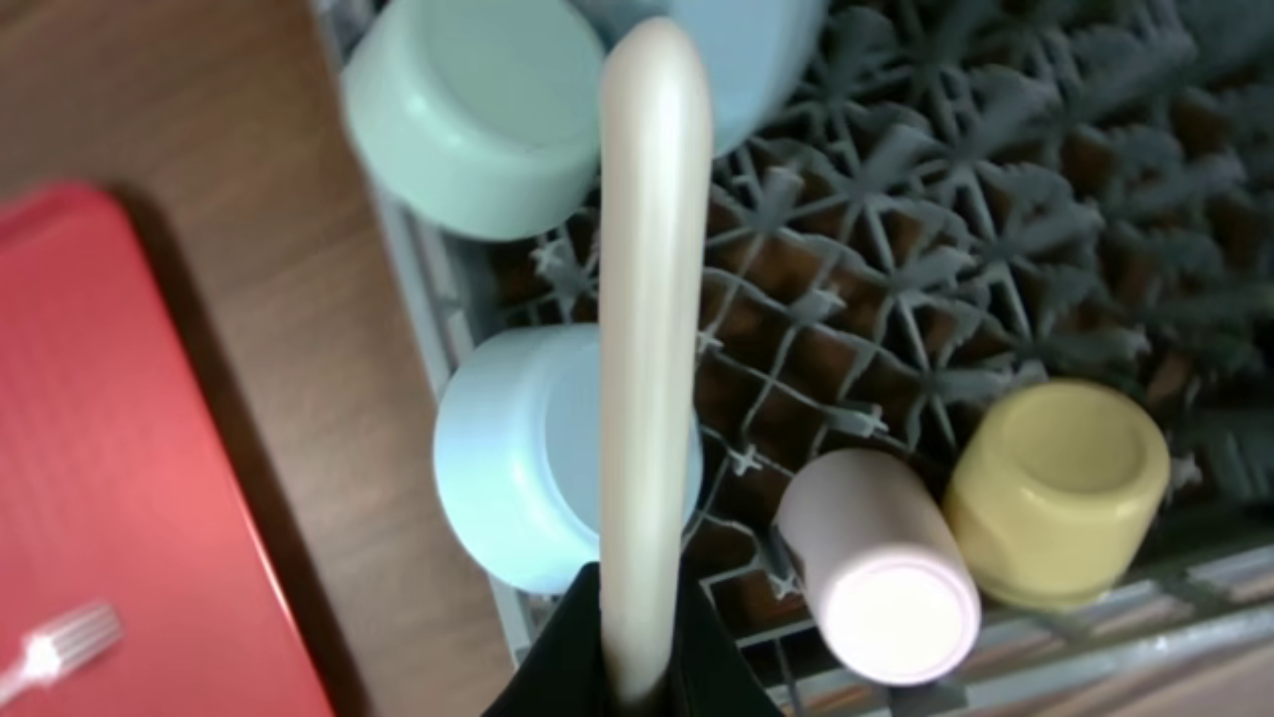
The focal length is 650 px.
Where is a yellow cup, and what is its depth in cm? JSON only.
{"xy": [1060, 480], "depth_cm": 22.5}
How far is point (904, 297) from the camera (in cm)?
33.5
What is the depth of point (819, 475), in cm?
30.5
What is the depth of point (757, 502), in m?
0.341
